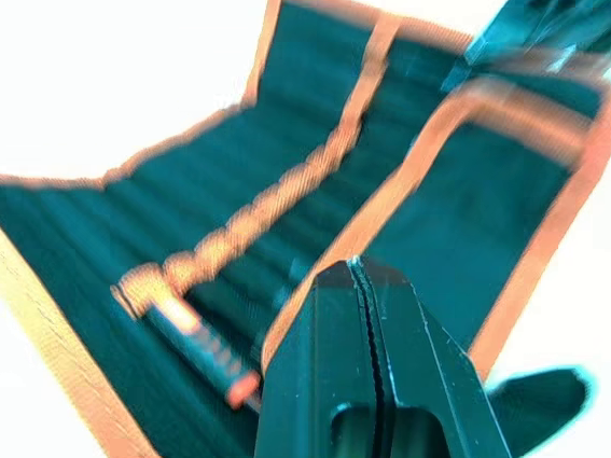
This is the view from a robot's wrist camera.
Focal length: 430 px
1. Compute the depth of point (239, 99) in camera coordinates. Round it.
It's 0.25 metres away.
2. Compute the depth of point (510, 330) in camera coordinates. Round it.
It's 0.15 metres away.
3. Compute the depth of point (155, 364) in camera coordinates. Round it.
It's 0.12 metres away.
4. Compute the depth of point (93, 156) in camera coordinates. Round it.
It's 0.21 metres away.
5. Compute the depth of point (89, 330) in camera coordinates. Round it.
It's 0.13 metres away.
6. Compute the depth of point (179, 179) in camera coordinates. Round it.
It's 0.20 metres away.
